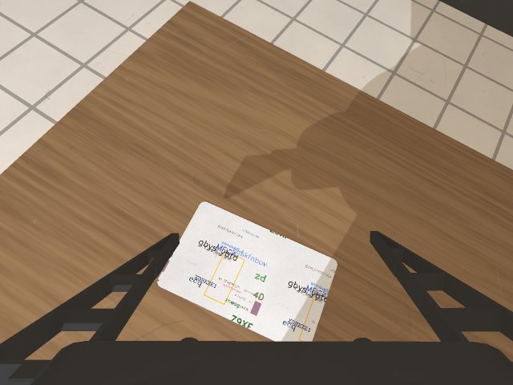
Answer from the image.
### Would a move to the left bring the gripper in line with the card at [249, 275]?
yes

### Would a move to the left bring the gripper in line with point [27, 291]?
yes

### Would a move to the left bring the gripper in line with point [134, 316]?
yes

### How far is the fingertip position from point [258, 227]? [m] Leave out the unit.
0.048

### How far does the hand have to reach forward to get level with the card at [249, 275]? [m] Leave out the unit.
0.028

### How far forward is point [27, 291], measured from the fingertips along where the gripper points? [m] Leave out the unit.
0.007

